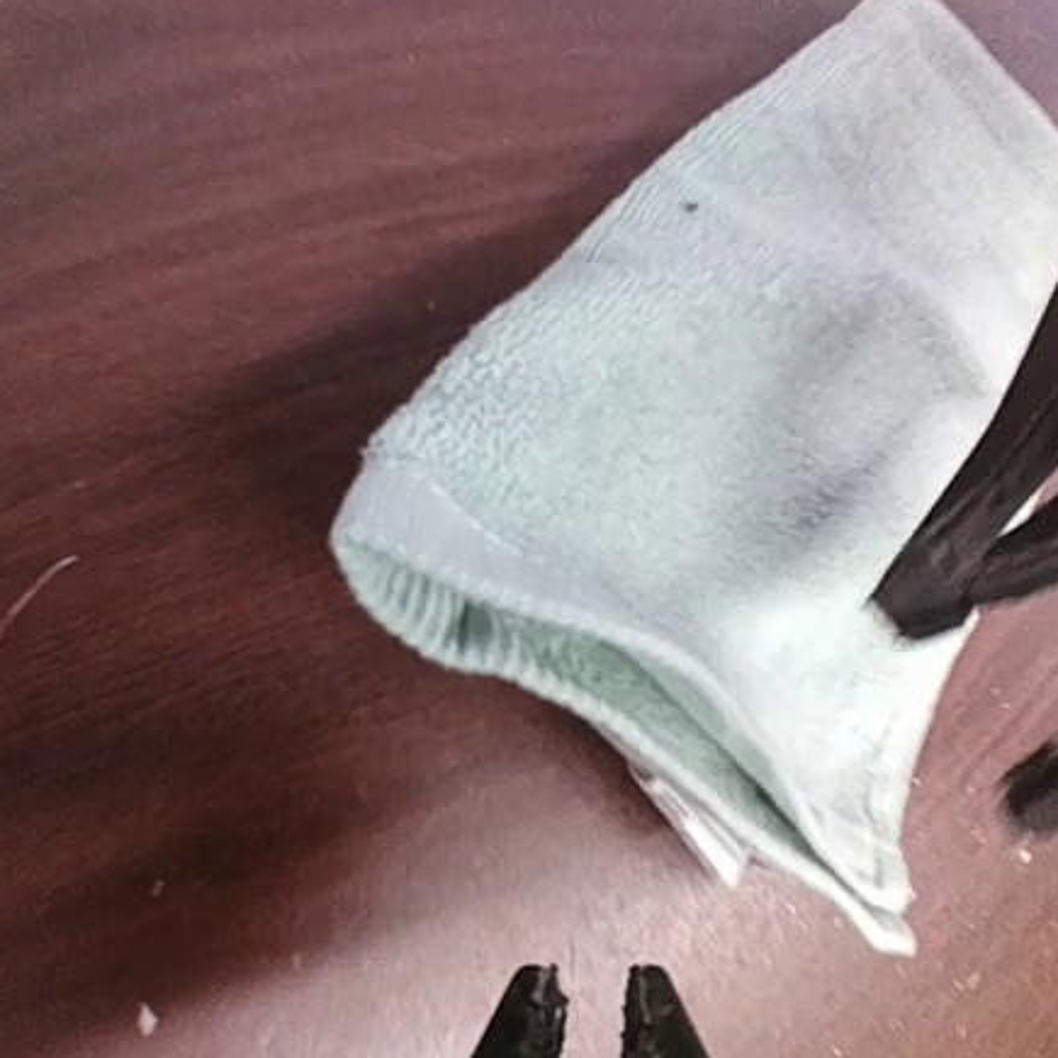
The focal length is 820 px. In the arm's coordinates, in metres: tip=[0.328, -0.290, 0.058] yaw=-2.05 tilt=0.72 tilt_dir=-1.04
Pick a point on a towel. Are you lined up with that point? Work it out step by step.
Towel: pixel (640, 507)
Going straight down, the gripper lands at: (475, 918)
Offset right in the picture: about 0.025 m
Offset up in the picture: about 0.074 m
Picture right, in the arm's axes = (cos(yaw), sin(yaw)) = (cos(-2.05), sin(-2.05)) = (-0.461, -0.887)
Picture up, in the arm's axes = (-sin(yaw), cos(yaw)) = (0.887, -0.461)
Move = offset right * picture right + offset up * picture up = 0.025 * (-0.461, -0.887) + 0.074 * (0.887, -0.461) = (0.054, -0.056) m
Goal = tip + move = (0.328, -0.290) + (0.054, -0.056) = (0.382, -0.346) m
Length of the move = sqrt(0.054^2 + (-0.056)^2) = 0.078 m
Lined up (within 0.02 m)? 0.078 >= 0.02, so no
